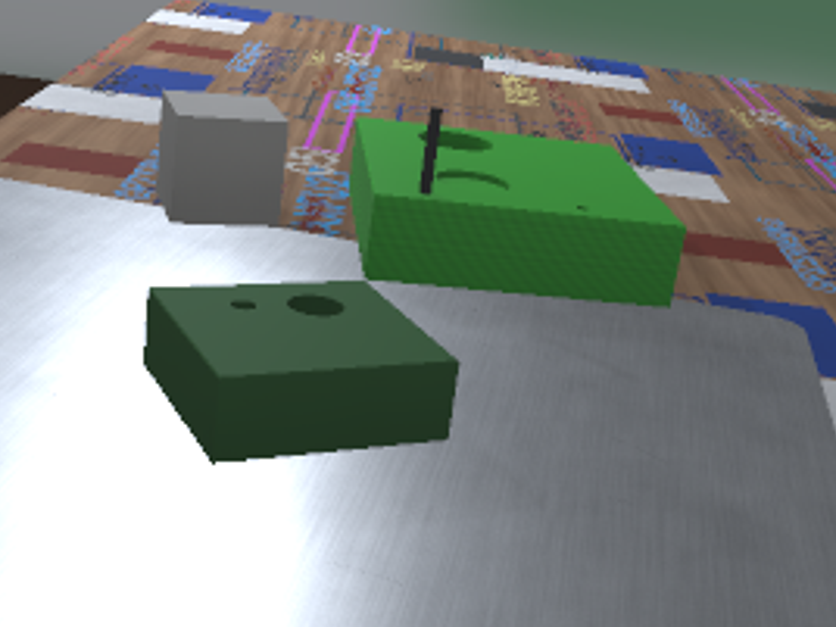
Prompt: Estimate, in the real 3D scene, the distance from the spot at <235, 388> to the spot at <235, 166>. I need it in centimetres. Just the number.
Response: 21

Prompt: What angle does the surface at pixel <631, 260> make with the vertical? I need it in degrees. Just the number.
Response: 0

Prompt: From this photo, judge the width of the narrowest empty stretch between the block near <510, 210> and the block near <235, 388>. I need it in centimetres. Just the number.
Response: 7

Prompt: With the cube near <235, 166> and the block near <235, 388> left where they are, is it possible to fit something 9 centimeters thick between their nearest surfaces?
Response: yes

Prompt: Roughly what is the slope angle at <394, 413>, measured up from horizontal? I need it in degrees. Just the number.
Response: 90

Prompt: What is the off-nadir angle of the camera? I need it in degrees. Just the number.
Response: 70

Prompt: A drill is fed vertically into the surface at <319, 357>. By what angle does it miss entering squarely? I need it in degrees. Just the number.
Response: 2

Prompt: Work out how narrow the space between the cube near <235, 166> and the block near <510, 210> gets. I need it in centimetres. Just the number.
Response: 3

